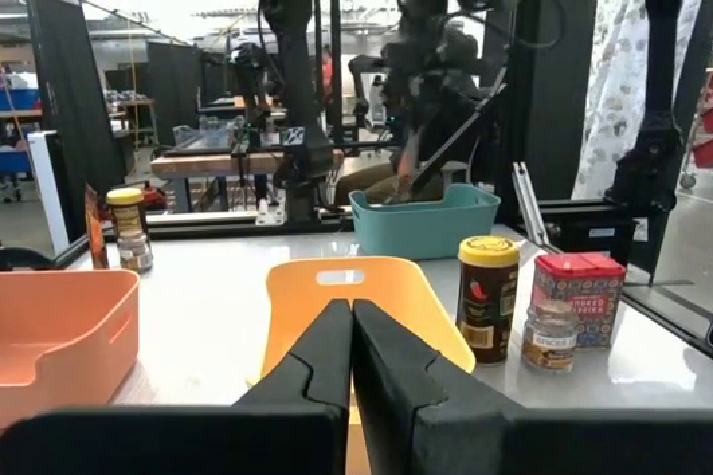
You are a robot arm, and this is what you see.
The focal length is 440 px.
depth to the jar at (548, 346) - 14 in
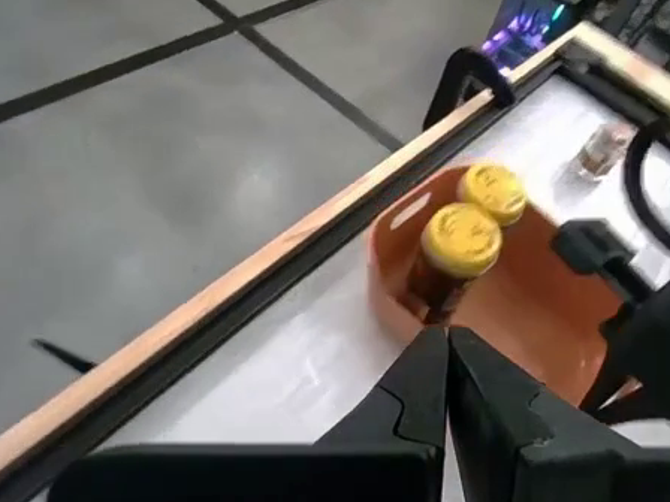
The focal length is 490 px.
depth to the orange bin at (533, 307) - 17 in
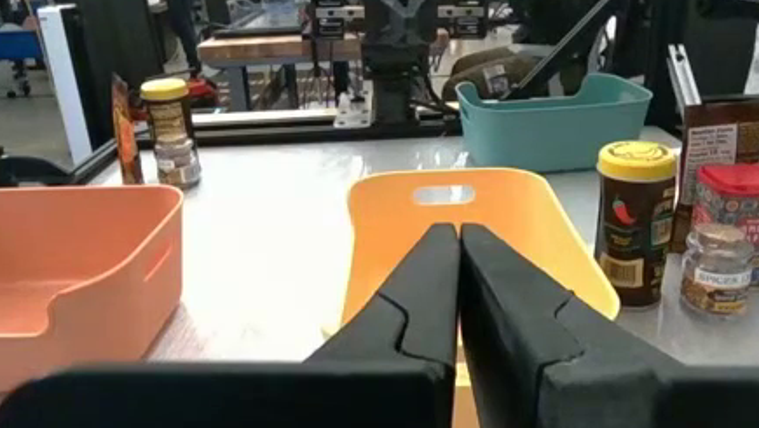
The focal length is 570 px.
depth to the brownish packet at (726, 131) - 17 in
